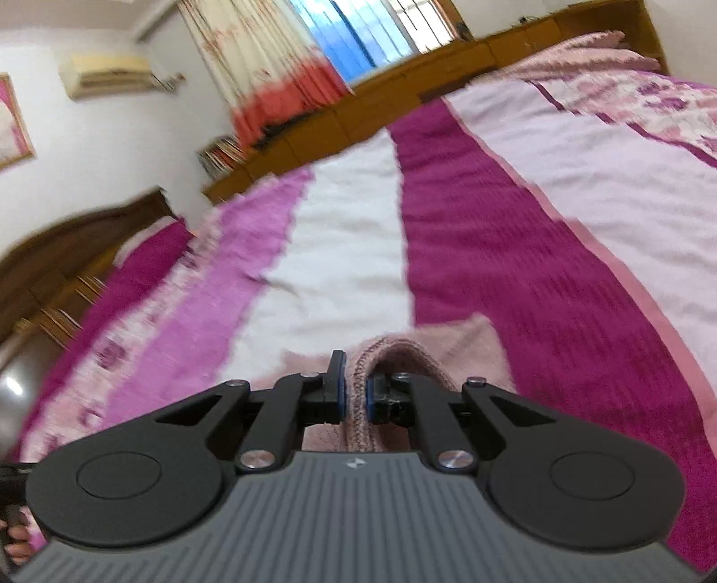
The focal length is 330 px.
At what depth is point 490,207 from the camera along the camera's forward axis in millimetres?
398

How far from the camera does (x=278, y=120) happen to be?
222.8 centimetres

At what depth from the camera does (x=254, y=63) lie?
2.102 metres

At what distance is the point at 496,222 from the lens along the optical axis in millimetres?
369

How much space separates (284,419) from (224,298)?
2.259 feet

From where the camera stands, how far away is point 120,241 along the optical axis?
1.489 meters

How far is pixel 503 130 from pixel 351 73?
90.98 inches

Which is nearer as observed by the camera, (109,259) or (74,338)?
(74,338)

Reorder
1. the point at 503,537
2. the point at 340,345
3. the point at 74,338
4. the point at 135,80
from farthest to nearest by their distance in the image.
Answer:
1. the point at 135,80
2. the point at 74,338
3. the point at 340,345
4. the point at 503,537

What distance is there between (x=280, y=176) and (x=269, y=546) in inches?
96.42

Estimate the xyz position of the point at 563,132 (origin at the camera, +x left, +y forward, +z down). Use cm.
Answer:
(-34.5, 44.4, -24.5)

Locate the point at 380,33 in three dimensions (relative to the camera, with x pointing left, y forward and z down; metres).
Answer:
(-0.195, 2.256, -2.065)

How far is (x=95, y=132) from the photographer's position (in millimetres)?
1507

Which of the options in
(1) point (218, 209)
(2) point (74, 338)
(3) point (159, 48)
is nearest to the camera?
(2) point (74, 338)

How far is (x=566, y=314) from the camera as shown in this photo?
0.666 ft

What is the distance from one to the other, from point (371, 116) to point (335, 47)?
0.910m

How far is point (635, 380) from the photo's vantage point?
0.441 feet

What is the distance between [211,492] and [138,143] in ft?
8.586

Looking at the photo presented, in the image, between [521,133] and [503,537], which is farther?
[521,133]

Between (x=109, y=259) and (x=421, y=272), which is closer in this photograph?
(x=421, y=272)

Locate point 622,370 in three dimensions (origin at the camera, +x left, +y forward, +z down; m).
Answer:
(-0.155, 0.145, 0.053)

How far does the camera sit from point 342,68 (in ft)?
7.856

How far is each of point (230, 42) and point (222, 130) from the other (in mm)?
787
